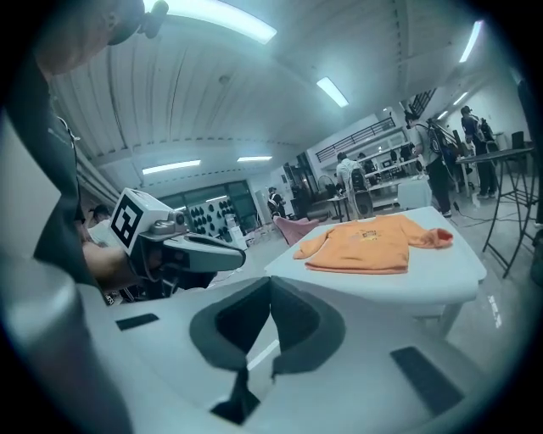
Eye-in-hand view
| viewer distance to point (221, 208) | 15 feet |
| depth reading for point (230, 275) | 8 feet |
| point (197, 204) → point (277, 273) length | 14 feet |
